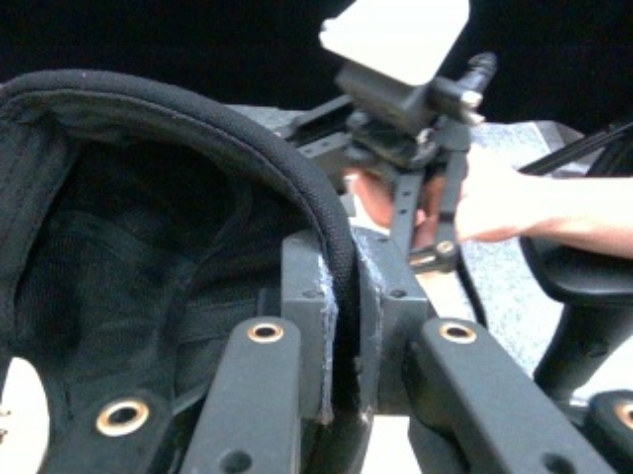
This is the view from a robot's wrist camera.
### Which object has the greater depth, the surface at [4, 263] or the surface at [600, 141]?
The surface at [600, 141]

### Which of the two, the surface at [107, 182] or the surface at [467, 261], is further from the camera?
The surface at [467, 261]

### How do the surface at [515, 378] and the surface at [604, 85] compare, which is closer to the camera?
The surface at [515, 378]

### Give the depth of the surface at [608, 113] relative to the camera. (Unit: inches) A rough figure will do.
50 in

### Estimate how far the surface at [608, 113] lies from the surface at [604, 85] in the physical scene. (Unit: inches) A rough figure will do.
6 in

